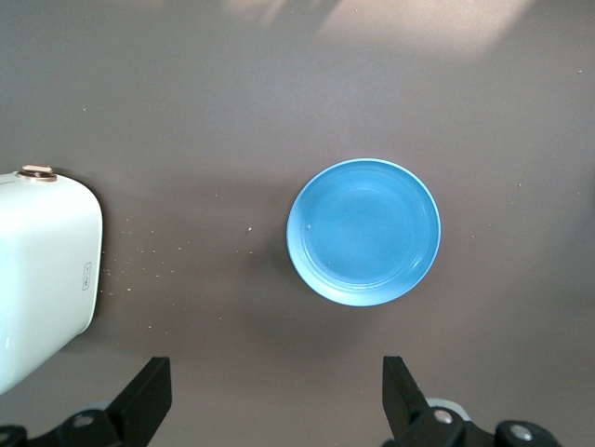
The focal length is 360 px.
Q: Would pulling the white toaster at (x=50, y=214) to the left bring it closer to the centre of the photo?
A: no
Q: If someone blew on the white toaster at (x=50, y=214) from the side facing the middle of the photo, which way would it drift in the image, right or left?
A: left
